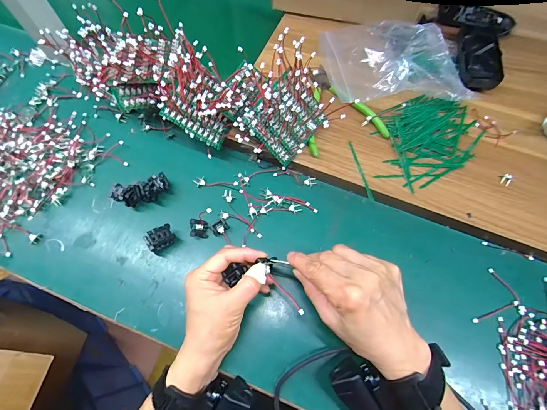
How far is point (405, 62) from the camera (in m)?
0.399
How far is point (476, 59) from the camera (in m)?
0.419
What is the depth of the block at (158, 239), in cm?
37.1
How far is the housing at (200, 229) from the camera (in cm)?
38.0
